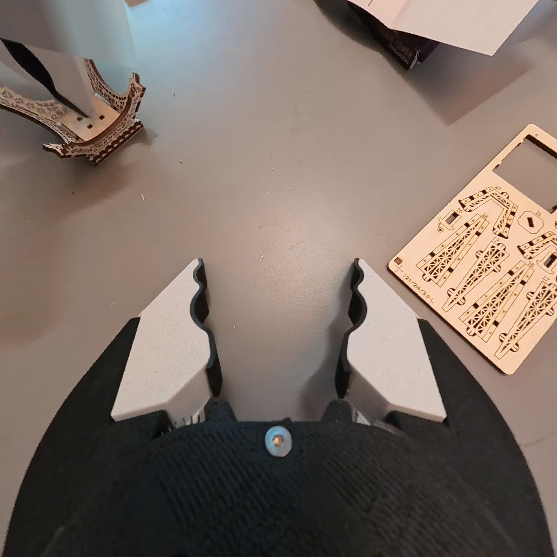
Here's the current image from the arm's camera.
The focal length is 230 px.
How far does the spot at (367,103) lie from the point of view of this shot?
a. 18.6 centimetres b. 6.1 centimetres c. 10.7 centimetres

a

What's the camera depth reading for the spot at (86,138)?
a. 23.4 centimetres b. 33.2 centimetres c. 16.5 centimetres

c

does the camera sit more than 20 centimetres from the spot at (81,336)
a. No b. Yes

a

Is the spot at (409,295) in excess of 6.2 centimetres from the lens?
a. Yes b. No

a

